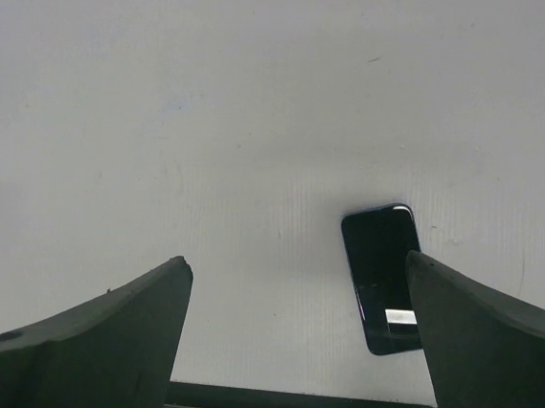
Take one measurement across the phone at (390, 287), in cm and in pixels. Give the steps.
Real size ≈ 15.2 cm
Edge pixels: (374, 207), (404, 352)
Apparent size = √((404 - 374)² + (352 - 207)²) = 148 px
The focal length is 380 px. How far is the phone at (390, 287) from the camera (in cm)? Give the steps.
Distance = focal length · real size / apparent size = 380 · 15.2 / 148 = 39.0 cm
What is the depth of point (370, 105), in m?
0.391
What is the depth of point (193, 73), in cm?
40.8
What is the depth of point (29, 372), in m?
0.061
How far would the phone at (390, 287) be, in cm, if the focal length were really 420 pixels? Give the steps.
Distance = focal length · real size / apparent size = 420 · 15.2 / 148 = 43.1 cm
